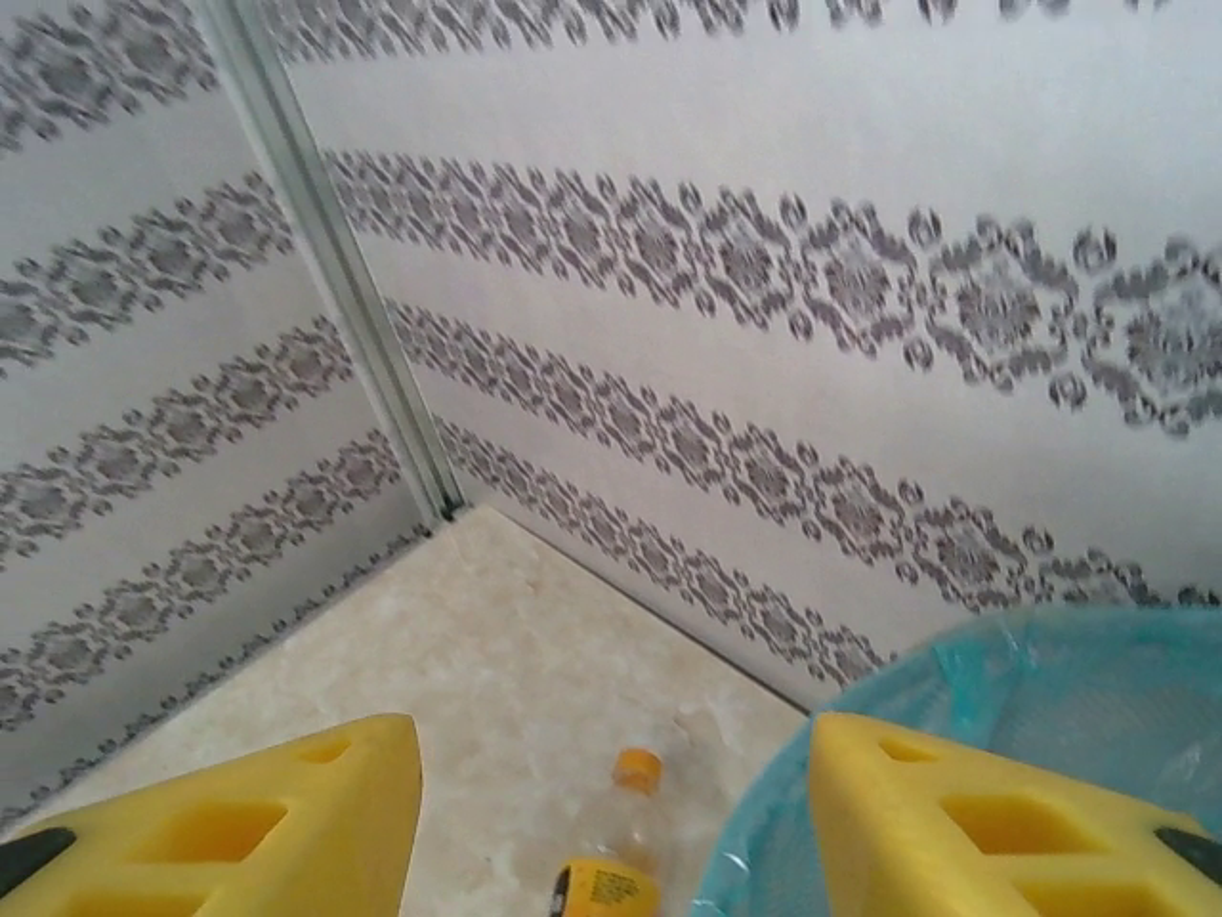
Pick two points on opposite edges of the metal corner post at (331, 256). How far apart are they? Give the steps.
Physical size ~ 4.8 cm
Edges: (309, 266), (358, 245)
Size in the image = sqrt((358 - 309)**2 + (266 - 245)**2) = 53 px
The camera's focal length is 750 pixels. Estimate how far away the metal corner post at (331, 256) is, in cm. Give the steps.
Distance = focal length * physical size / size in the image = 750 * 4.8 / 53 = 67.9 cm
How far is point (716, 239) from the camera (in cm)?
36.9
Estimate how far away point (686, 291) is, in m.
0.41
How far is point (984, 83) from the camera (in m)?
0.24
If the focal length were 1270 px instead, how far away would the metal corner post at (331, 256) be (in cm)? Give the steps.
Distance = focal length * physical size / size in the image = 1270 * 4.8 / 53 = 115.0 cm
